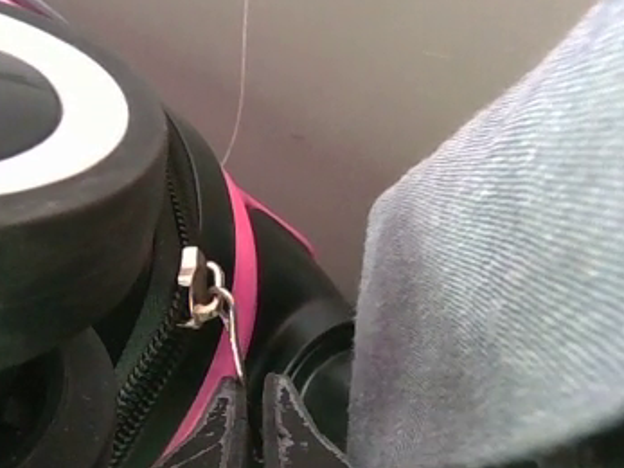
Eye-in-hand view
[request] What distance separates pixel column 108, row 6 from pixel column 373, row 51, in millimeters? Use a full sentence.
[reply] The 3D distance between pixel column 108, row 6 and pixel column 373, row 51 comes to 192 mm.
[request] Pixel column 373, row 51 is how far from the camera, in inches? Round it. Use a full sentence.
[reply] The depth of pixel column 373, row 51 is 11 in.
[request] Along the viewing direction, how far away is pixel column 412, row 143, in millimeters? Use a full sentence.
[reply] The estimated depth of pixel column 412, row 143 from the camera is 258 mm.
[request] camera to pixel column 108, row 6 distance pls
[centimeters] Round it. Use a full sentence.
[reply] Pixel column 108, row 6 appears at a camera distance of 40 cm.
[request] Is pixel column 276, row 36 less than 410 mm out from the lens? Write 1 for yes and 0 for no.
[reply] 1
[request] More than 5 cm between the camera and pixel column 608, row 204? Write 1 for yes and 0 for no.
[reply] 1
